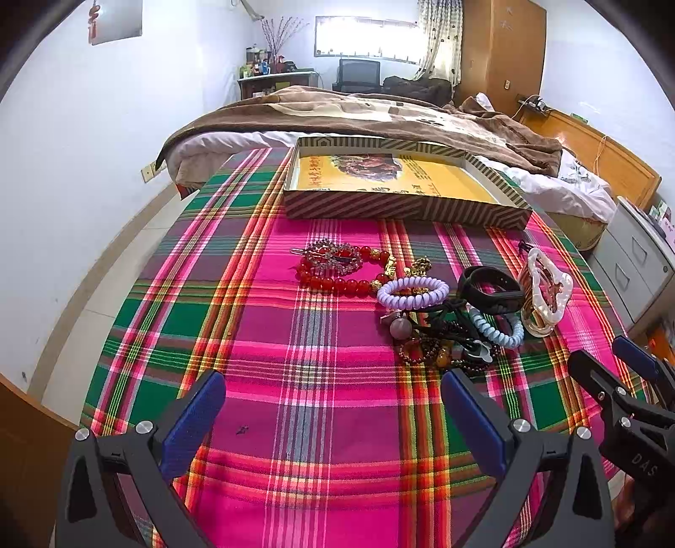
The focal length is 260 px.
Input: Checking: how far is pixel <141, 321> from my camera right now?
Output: Roughly 17.8cm.
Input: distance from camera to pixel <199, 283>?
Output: Depth: 20.8cm.
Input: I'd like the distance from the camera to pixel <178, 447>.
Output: Close to 6.1cm.
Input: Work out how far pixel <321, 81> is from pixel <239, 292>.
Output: They're about 294.9cm apart.
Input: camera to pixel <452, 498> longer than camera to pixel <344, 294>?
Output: no
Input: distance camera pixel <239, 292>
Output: 20.2cm or so.
